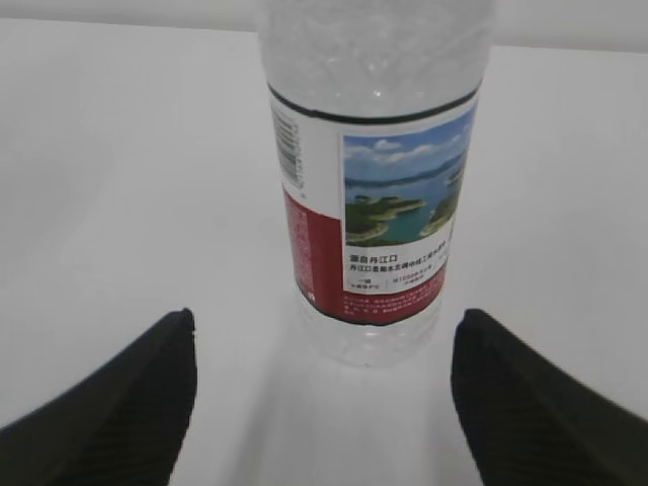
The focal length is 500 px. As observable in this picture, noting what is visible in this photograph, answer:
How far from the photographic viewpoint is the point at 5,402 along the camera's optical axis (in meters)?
0.209

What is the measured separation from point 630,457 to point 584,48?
443 mm

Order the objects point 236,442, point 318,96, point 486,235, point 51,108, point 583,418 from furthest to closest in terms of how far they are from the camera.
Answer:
point 51,108
point 486,235
point 236,442
point 318,96
point 583,418

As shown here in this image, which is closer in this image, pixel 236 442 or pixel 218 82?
pixel 236 442

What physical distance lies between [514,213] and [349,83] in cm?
18.6

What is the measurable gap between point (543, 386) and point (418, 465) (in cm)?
11.9

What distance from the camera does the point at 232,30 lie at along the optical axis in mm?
487

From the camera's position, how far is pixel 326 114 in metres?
0.128

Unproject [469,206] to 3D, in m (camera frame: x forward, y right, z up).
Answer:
(0.283, 0.081, 0.011)

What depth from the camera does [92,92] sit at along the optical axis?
39.5cm

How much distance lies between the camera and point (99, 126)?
360 mm

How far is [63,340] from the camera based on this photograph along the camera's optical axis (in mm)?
230

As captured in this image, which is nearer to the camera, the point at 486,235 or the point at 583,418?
the point at 583,418

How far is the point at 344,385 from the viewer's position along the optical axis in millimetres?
208

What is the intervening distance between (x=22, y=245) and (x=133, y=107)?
0.142 m

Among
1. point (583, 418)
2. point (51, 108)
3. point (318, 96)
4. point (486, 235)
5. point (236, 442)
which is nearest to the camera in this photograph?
point (583, 418)

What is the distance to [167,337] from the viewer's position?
100 mm

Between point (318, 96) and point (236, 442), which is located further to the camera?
point (236, 442)

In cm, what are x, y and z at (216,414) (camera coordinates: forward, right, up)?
(20.2, -4.4, -7.7)

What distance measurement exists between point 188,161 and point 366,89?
0.226m

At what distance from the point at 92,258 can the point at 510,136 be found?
0.868 ft

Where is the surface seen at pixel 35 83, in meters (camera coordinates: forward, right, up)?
(0.410, -0.237, 0.116)

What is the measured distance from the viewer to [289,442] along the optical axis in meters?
0.192
